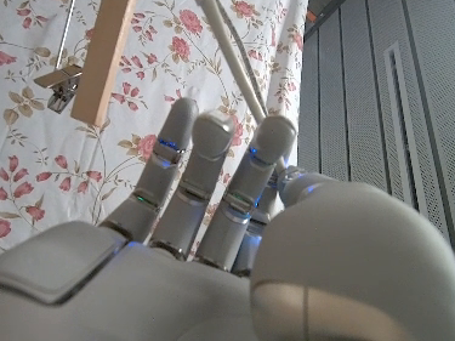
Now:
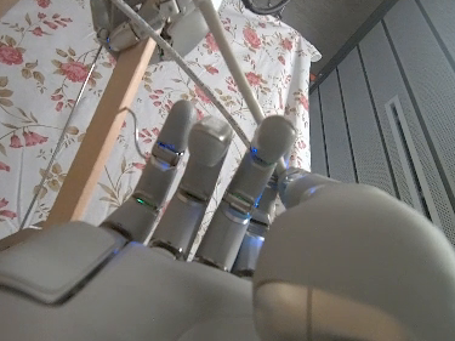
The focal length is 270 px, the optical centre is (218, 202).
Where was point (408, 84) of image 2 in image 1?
[410, 29]
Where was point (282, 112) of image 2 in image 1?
[274, 50]
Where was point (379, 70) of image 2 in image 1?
[383, 13]
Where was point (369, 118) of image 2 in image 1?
[366, 66]
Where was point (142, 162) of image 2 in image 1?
[121, 94]
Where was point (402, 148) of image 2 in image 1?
[394, 99]
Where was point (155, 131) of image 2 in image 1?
[135, 60]
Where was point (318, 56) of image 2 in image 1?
out of view
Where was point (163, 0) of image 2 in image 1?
out of view
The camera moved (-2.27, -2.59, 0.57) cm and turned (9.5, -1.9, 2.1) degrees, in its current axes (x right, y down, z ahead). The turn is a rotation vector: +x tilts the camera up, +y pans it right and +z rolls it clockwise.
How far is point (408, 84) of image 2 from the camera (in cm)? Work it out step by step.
In image 1: (410, 29)
Lens distortion: small, but non-square pixels can throw off triangulation
Depth ≈ 151.0 cm
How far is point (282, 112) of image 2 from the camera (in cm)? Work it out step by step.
In image 1: (274, 50)
Lens distortion: small, but non-square pixels can throw off triangulation
Depth ≈ 89.8 cm
